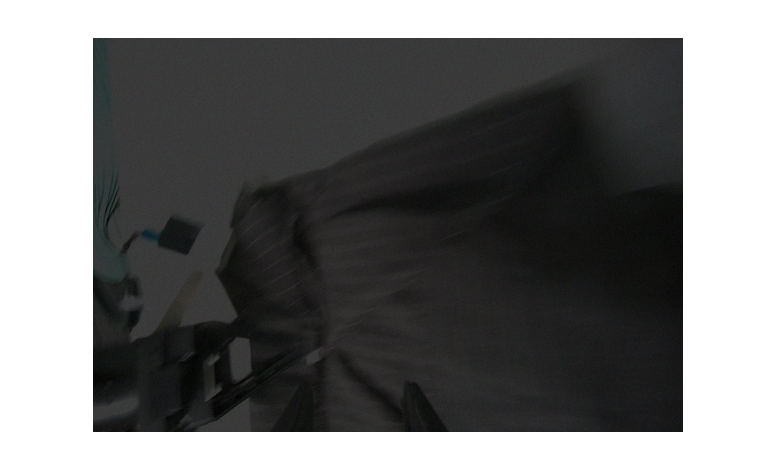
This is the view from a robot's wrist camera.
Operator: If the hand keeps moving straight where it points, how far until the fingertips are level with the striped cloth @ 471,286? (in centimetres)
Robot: 7.4 cm
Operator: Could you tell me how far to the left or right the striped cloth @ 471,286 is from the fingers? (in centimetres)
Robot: Right by 7.8 cm
